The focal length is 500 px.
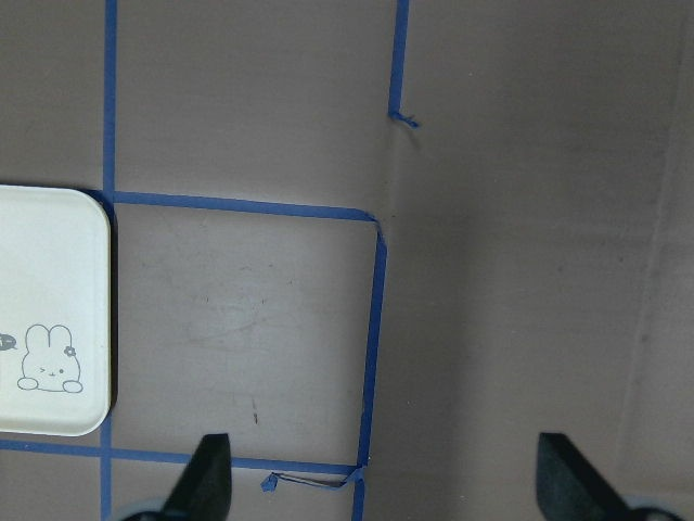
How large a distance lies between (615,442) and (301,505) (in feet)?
0.990

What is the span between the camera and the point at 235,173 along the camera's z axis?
0.434 meters

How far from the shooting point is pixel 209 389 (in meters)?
0.463

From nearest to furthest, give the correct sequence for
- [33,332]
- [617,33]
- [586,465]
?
[586,465] < [617,33] < [33,332]

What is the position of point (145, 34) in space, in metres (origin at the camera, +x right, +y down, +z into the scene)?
(-0.169, -0.190, 0.417)

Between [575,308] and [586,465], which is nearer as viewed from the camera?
[586,465]

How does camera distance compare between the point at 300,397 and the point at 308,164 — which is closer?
the point at 308,164

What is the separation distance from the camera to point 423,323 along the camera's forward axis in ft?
1.490

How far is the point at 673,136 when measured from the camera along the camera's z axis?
43.0 centimetres

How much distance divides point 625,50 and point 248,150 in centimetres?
32.8

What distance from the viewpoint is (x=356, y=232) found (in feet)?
1.450

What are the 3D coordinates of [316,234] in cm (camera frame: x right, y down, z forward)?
(-3.0, -2.4, 44.2)

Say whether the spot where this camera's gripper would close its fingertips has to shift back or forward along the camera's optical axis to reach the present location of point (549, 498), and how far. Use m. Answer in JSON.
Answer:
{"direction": "back", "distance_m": 0.023}

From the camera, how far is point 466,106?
426 mm

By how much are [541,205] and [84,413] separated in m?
0.454

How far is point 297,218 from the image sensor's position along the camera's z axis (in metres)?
0.440

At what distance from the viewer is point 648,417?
467 millimetres

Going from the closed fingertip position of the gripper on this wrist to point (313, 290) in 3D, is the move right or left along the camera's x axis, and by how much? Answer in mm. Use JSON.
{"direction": "left", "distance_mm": 44}

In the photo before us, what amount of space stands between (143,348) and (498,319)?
322 millimetres

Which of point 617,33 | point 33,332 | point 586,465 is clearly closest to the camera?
point 586,465

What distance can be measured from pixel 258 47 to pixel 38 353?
13.22 inches

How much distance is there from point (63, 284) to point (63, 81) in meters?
0.174

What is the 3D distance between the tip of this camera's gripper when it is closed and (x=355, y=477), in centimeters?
34.8

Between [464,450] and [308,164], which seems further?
[464,450]

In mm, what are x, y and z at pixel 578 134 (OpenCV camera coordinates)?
(196, -110, 430)

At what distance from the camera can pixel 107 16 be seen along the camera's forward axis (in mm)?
415

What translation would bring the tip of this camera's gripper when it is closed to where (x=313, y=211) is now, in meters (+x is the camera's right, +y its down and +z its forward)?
(-0.044, -0.102, 0.279)
